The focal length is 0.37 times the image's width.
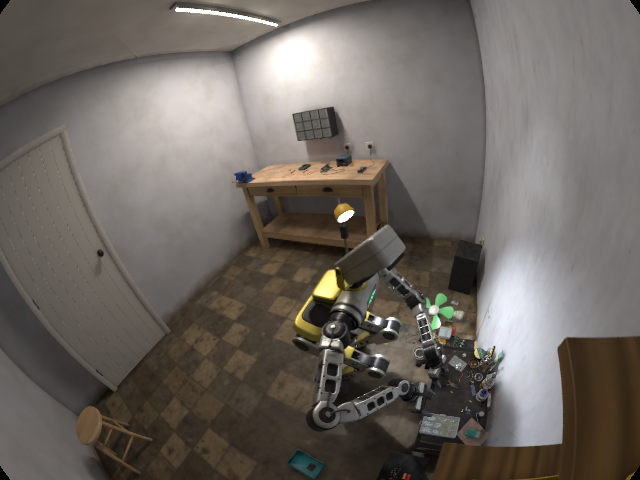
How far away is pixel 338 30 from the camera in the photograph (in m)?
1.59

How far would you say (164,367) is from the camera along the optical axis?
150.5 cm

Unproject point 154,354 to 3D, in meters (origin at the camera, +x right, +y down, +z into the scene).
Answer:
(-1.527, 1.056, 1.624)

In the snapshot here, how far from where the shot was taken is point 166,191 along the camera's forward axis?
1864 millimetres

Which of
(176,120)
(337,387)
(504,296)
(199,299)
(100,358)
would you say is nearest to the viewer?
(337,387)

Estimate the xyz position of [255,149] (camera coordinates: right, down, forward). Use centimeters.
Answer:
(-82.8, -116.2, 280.5)

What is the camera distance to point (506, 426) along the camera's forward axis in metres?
0.47

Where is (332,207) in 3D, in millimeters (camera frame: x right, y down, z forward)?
(149, -387, 2789)

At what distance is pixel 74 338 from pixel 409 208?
3.35 meters

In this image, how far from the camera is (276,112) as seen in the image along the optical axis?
2.39 m

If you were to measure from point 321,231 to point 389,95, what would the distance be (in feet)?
5.00

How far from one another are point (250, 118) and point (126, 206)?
5.865 feet

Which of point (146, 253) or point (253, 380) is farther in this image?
point (146, 253)

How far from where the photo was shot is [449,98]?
5.153 ft

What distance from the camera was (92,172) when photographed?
1186 millimetres

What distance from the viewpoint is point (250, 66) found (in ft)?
7.05

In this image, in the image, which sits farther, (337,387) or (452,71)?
(452,71)

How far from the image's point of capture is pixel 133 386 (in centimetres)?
131.0

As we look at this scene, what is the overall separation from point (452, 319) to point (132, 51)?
3.39 metres

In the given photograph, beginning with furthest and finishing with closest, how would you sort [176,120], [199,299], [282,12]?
1. [199,299]
2. [176,120]
3. [282,12]

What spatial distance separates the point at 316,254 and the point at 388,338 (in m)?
1.52

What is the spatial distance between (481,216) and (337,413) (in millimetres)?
2129
